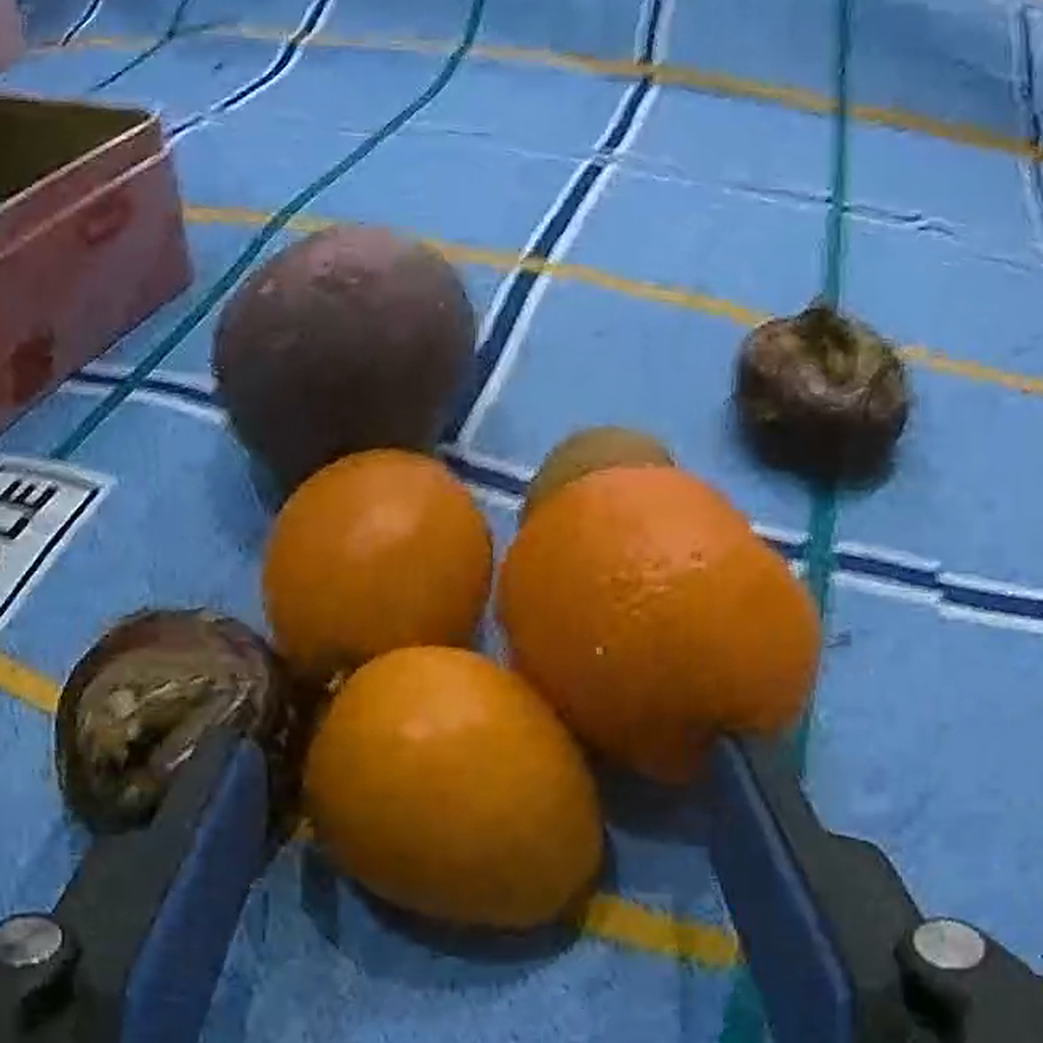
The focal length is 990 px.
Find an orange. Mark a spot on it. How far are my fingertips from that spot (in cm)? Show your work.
Where the fingertips would meet: pixel (485, 766), depth ≈ 12.9 cm
Orange: pixel (453, 797), depth ≈ 11.3 cm
Forward = object depth − fingertip depth = 11.3 − 12.9 = -1.6 cm
Right of the fingertips ≈ -0.4 cm
Down from the fingertips ≈ -0.1 cm
Distance = √(forward² + right² + down²) = √((-1.6)² + (-0.4)² + (-0.1)²) = 1.7 cm
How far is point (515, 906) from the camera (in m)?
0.12
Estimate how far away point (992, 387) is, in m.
0.21
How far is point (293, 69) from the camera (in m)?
0.39
